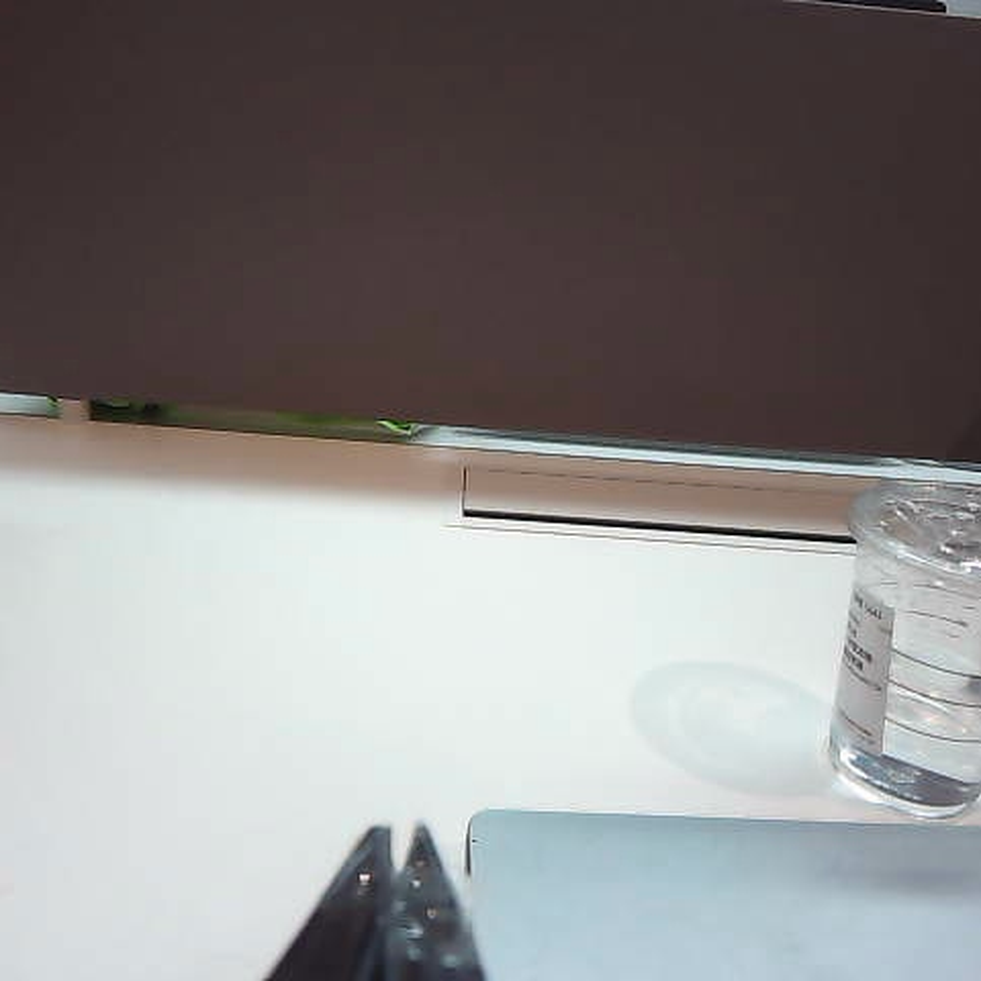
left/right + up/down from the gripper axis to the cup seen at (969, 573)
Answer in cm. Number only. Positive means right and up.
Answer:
(+18.2, -11.1)
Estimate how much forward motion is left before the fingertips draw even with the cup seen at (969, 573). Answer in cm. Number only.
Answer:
22.0
